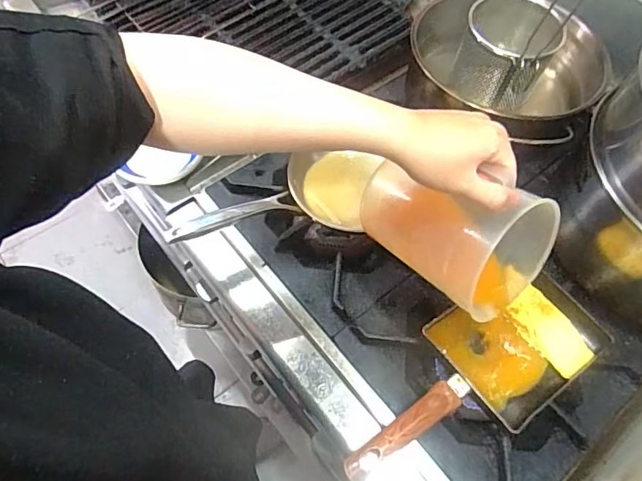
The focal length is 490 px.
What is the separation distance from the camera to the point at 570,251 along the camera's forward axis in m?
0.721

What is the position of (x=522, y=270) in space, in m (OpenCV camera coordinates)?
(0.229, 0.034, 0.555)

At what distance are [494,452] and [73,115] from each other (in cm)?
57.8

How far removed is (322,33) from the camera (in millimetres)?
933

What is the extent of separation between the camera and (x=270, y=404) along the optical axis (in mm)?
1246

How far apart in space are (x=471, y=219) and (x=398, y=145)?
0.339ft

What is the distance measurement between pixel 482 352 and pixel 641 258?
24.0 centimetres

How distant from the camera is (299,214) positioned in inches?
27.00

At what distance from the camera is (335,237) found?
76.0 centimetres

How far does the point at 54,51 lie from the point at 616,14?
0.951 m

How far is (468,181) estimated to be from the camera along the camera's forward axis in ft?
1.395

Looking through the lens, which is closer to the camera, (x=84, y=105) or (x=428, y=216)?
(x=84, y=105)

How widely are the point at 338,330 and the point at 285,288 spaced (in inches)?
3.86

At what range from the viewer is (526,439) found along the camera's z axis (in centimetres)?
61.0

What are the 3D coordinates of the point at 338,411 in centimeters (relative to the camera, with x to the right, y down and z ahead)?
(2.3, 21.7, 62.0)

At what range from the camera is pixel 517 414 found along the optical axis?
0.605 metres

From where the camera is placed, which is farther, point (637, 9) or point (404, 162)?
point (637, 9)

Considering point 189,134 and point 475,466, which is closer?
point 189,134

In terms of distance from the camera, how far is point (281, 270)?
2.308 ft

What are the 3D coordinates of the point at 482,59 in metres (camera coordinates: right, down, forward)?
(0.278, -0.311, 0.838)

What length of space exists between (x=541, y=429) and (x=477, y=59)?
0.595 m

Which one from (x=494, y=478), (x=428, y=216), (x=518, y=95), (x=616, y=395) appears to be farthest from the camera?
(x=518, y=95)

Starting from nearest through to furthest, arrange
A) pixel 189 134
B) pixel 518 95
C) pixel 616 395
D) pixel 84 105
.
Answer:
pixel 84 105 → pixel 189 134 → pixel 616 395 → pixel 518 95
